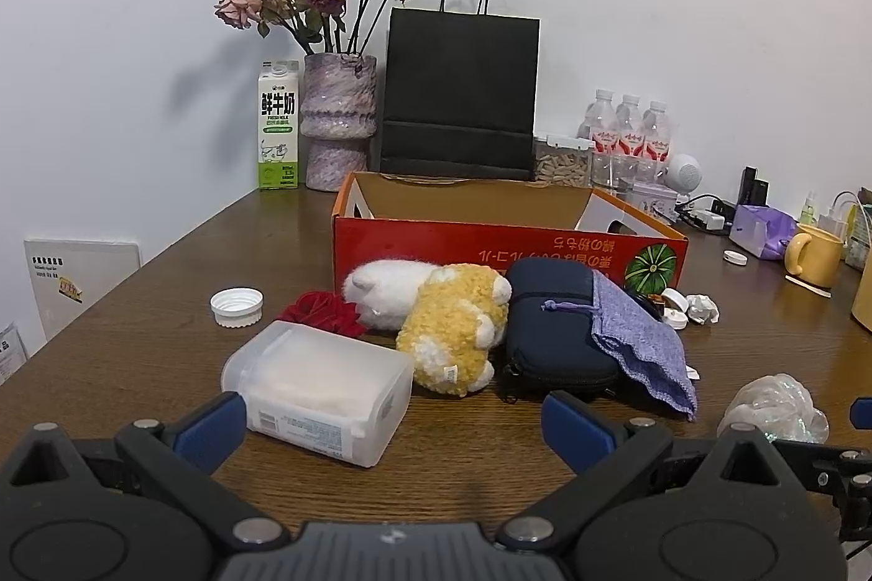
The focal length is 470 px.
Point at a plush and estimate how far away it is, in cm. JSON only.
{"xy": [455, 320], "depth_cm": 26.0}
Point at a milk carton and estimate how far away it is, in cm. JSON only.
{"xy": [279, 76], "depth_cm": 74.5}
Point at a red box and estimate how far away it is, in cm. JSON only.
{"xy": [414, 205], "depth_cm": 59.0}
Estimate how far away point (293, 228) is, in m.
0.587
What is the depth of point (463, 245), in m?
0.372
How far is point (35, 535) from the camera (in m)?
0.044
